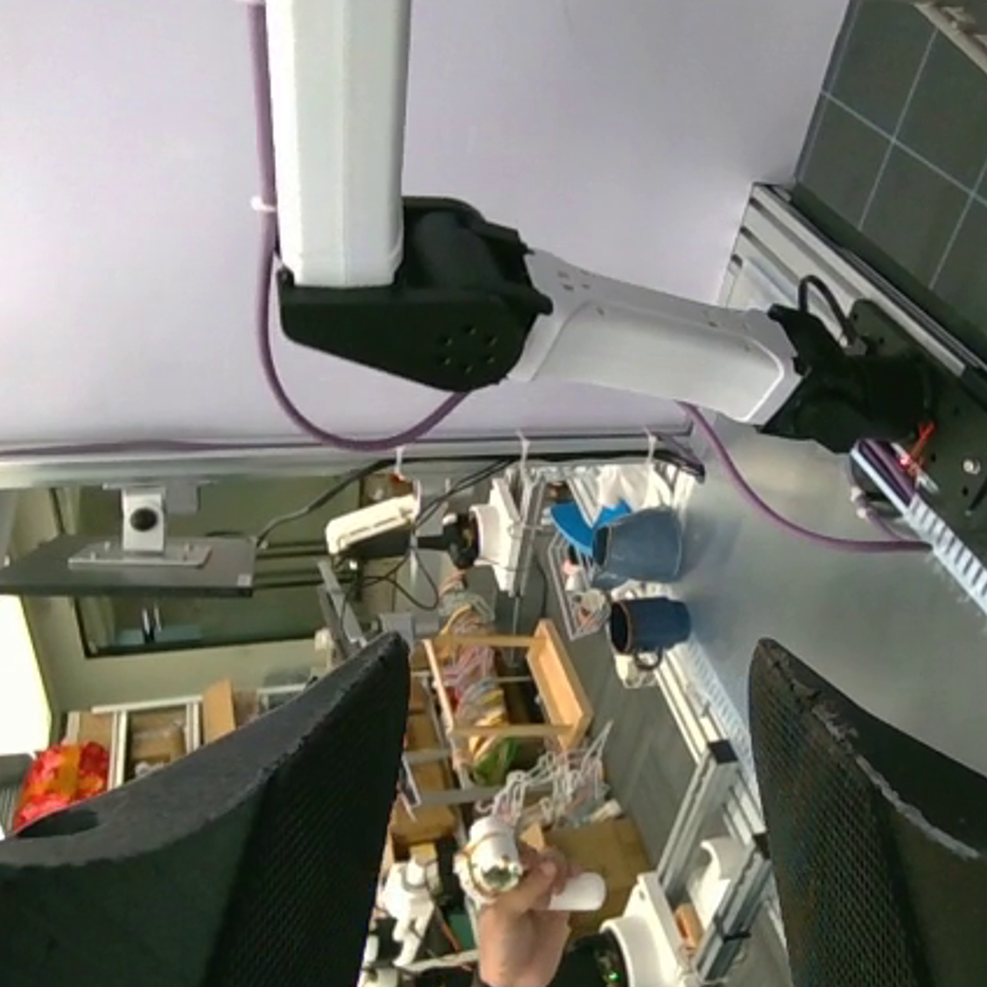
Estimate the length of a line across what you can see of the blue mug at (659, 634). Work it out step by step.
Real size ≈ 9.2 cm
Opposite edges: (610, 634), (689, 634)
Apparent size = 689 − 610 = 79 px
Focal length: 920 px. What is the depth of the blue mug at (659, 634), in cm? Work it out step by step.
Depth = focal length × real size / apparent size = 920 × 9.2 / 79 = 107.1 cm
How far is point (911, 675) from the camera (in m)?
0.718
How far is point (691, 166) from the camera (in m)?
0.857
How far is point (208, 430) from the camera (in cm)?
87.8
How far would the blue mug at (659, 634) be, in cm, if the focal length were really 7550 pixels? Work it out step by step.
Depth = focal length × real size / apparent size = 7550 × 9.2 / 79 = 879.2 cm
